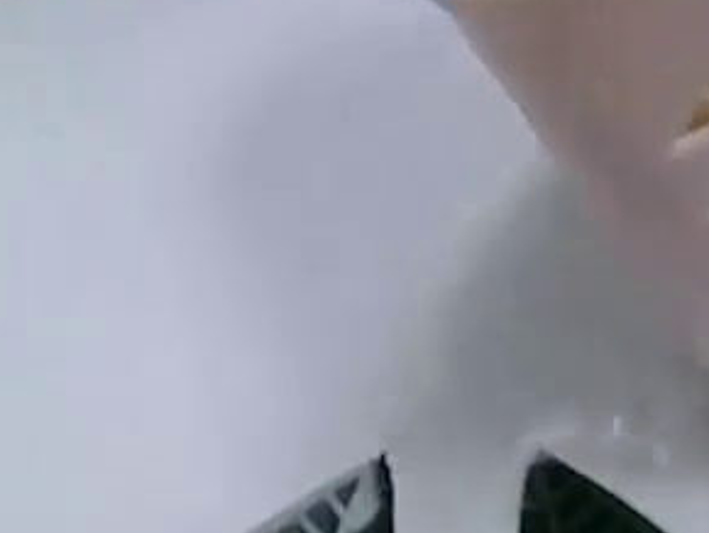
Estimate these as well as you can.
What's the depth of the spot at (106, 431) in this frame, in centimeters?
Estimated at 35.4 centimeters.
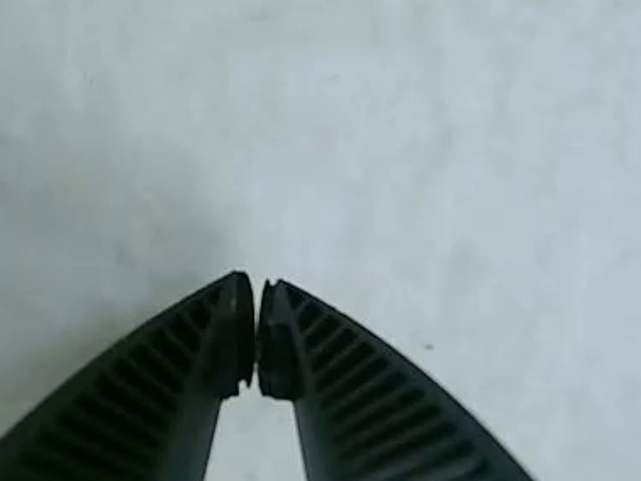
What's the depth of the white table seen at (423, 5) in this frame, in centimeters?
Estimated at 15.6 centimeters.
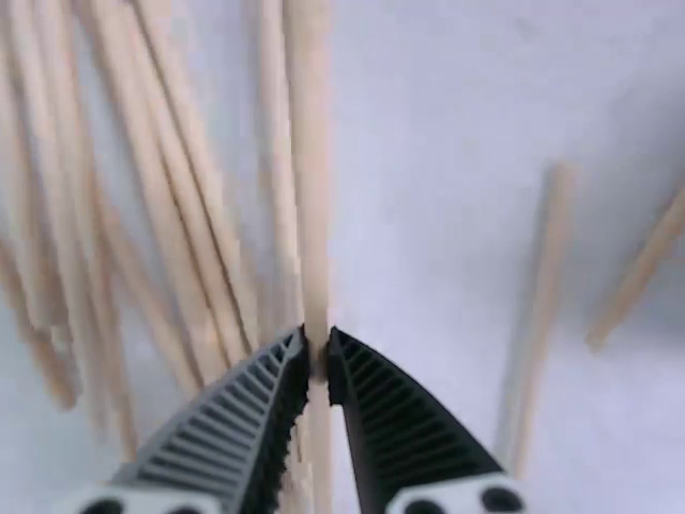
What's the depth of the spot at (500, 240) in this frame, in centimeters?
Estimated at 14.3 centimeters.
